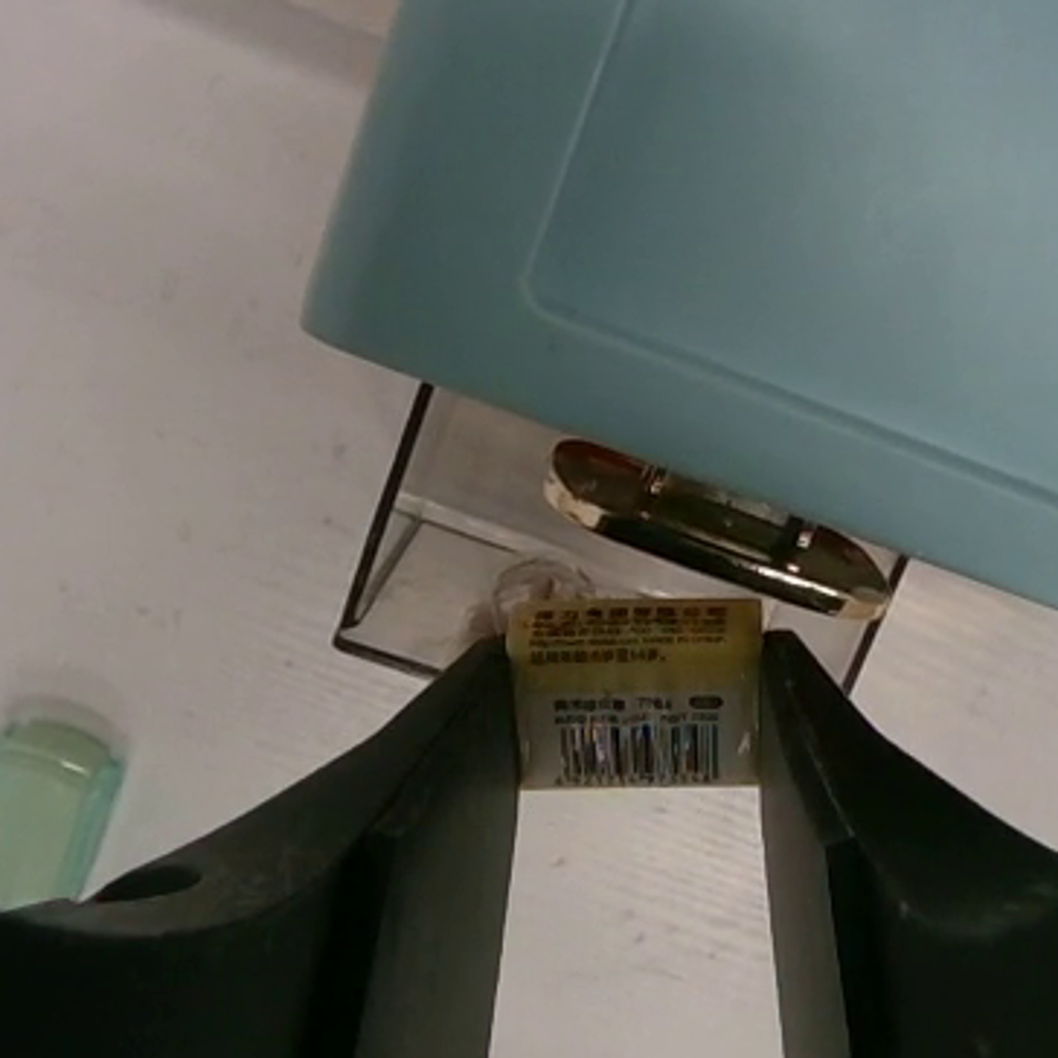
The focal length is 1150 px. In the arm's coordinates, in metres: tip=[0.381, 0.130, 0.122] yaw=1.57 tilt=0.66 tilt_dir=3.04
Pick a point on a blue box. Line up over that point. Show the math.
Blue box: at (1056, 152)
Going straight down, the gripper lands at: (642, 656)
Error right in the image ≈ 0.030 m
Error up in the image ≈ 0.058 m
Image right, in the arm's axes = (cos(yaw), sin(yaw)) = (cos(1.57), sin(1.57)) = (0.001, 1.000)
Image up, in the arm's axes = (-sin(yaw), cos(yaw)) = (-1.000, 0.001)
Move = error right × image right + error up × image up = 0.030 × (0.001, 1.000) + 0.058 × (-1.000, 0.001) = (-0.058, 0.030) m
Target = tip + move = (0.381, 0.130) + (-0.058, 0.030) = (0.323, 0.160) m
Distance to move = √((-0.058)² + 0.030²) = 0.065 m
Lined up before moving (within 0.02 m)? 0.065 ≥ 0.02, so no
